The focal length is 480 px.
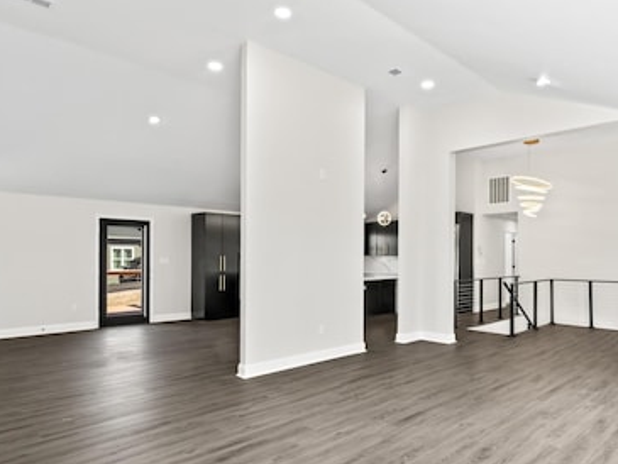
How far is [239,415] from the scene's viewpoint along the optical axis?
12.5ft

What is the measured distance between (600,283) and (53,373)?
27.7 ft

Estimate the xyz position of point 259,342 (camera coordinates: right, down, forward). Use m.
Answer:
(-0.49, 1.18, 5.13)

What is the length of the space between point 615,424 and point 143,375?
4512 mm

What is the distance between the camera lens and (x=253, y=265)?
5088 millimetres

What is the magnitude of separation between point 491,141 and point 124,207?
21.8ft

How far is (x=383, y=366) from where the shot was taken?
17.5ft

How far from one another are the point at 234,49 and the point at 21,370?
14.0ft

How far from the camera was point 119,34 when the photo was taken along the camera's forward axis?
5.12 meters

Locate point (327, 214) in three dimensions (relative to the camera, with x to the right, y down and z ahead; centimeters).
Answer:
(25, -21, 588)

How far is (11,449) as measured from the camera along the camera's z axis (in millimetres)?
3312

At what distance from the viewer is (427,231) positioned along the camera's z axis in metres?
6.95

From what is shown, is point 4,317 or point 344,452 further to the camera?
point 4,317

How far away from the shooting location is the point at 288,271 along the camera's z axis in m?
5.43

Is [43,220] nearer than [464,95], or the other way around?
[464,95]

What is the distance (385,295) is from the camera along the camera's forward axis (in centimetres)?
1033

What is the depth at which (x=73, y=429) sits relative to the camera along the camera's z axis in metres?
3.67

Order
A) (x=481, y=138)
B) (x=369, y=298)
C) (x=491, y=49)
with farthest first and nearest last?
(x=369, y=298), (x=481, y=138), (x=491, y=49)

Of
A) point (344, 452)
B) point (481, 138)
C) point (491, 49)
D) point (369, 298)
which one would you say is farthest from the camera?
point (369, 298)

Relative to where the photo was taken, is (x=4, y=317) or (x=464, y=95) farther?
(x=4, y=317)

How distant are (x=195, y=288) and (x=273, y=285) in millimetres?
5188

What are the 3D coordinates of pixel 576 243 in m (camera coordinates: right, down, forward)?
(5.04, 0.21, 8.54)

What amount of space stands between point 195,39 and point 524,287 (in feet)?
24.7
